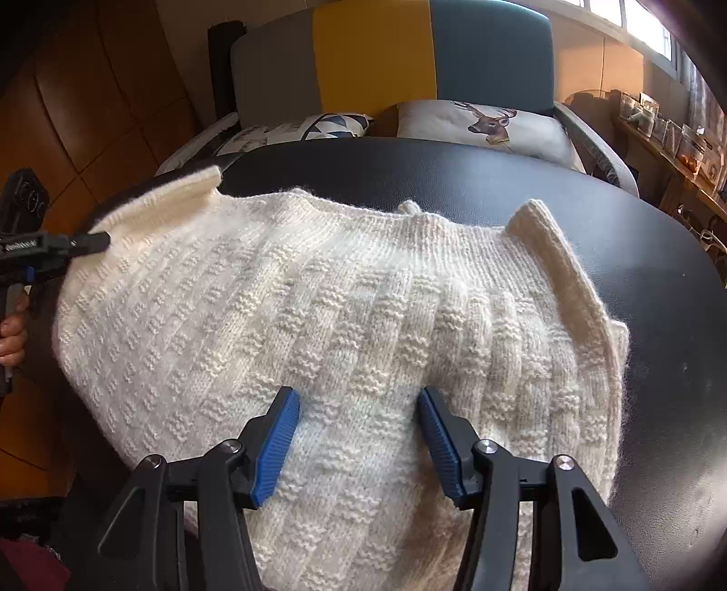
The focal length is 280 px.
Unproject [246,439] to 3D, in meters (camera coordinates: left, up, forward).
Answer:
(0.036, -0.040, 0.081)

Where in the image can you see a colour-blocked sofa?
[373,59]

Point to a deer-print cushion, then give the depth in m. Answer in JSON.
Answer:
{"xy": [491, 123], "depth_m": 0.502}

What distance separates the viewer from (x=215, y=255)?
17.8 centimetres

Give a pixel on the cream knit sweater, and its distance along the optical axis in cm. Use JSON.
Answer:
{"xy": [318, 318], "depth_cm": 13.9}

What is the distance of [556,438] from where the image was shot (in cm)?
8.8

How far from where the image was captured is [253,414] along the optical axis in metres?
0.117

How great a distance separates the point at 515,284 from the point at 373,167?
0.791 feet

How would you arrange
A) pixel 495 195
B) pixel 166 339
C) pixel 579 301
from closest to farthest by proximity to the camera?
pixel 579 301 < pixel 166 339 < pixel 495 195

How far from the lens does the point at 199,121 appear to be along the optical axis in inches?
43.60

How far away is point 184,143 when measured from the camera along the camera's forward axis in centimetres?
108.9

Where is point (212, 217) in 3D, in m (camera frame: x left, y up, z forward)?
(0.130, 0.089, 0.218)

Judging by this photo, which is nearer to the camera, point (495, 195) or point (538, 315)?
point (538, 315)

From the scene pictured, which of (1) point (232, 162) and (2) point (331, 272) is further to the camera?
(1) point (232, 162)

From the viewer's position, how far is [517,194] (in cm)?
24.5

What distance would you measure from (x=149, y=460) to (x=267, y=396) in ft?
0.215

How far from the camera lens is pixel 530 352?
0.112 meters

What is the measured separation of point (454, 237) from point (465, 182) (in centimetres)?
14.0

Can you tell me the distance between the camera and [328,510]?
0.303 feet

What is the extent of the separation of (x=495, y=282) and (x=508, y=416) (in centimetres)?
7.4
